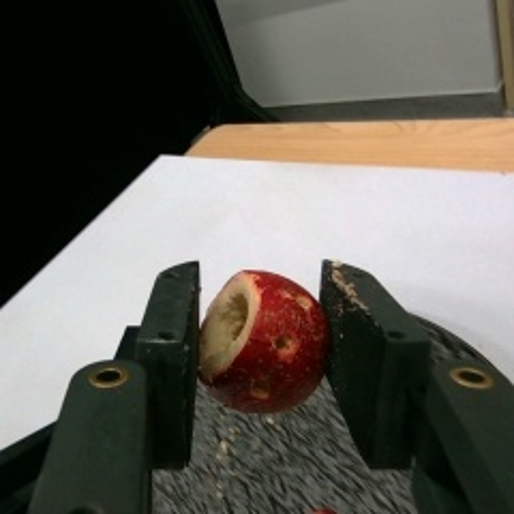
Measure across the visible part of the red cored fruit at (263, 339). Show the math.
True size ≈ 2.7 cm
Endpoints: (263, 273), (263, 412)
Size in the image = 412 − 273 = 139 px
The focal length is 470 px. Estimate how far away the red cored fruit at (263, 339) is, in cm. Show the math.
Distance from the camera = focal length × true size ÷ size in the image = 470 × 2.7 ÷ 139 = 9.1 cm
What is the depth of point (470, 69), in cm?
113.7
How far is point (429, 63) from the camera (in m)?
1.18
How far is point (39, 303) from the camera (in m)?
0.48
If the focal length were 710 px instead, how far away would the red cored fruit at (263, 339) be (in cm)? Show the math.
Distance from the camera = focal length × true size ÷ size in the image = 710 × 2.7 ÷ 139 = 13.8 cm
